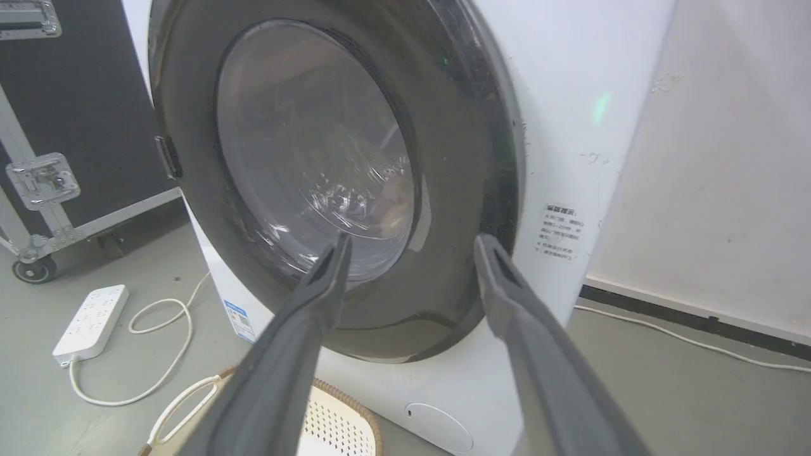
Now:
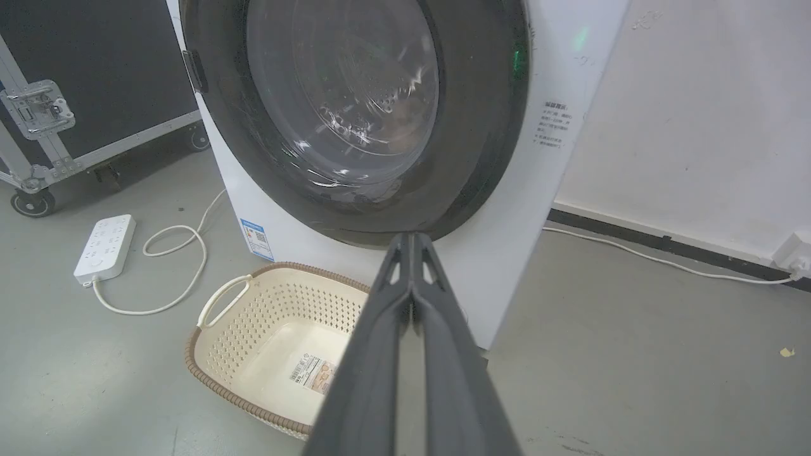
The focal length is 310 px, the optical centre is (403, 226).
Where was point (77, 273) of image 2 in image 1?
[56, 352]
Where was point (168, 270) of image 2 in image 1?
[149, 352]
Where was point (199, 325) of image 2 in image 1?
[149, 442]
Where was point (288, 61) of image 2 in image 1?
[263, 145]
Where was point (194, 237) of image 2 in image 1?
[182, 312]
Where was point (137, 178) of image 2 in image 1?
[143, 243]
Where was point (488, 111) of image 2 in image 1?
[470, 222]
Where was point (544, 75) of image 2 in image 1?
[543, 173]
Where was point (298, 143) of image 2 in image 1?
[275, 228]
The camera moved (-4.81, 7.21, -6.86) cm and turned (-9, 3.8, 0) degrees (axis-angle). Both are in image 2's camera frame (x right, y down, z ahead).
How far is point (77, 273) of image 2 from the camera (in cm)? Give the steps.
In image 1: (56, 352)
Lens distortion: too large to triangulate
Depth ≈ 70.4 cm
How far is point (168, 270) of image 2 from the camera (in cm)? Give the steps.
In image 1: (149, 352)
Lens distortion: too large to triangulate
Depth ≈ 76.3 cm
